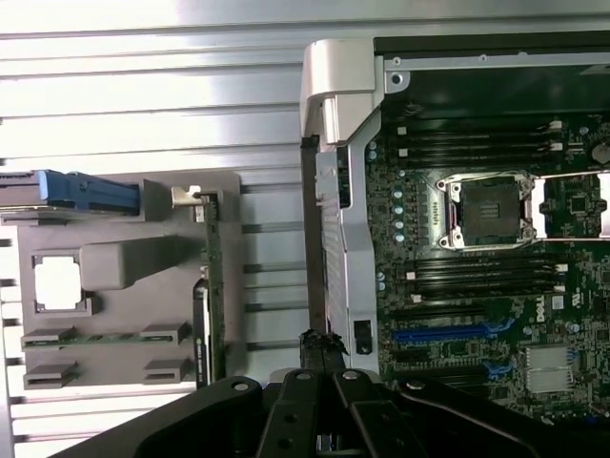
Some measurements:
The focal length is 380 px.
For this image, determine the depth of the point at column 88, row 20. Don't use digits. Answer: Fourteen inches
Camera distance of the gpu seen at column 212, row 276? Don't use digits. Answer: Twelve inches
How much more distant from the viewpoint is the point at column 35, row 423 than the point at column 388, row 51? Don't use digits. Answer: Seven inches
Is the point at column 268, row 73 less than 30 inches away from where the picture was taken? (yes/no) Answer: Yes
Estimate depth: the point at column 391, row 289. Don't use digits. Answer: Fourteen inches
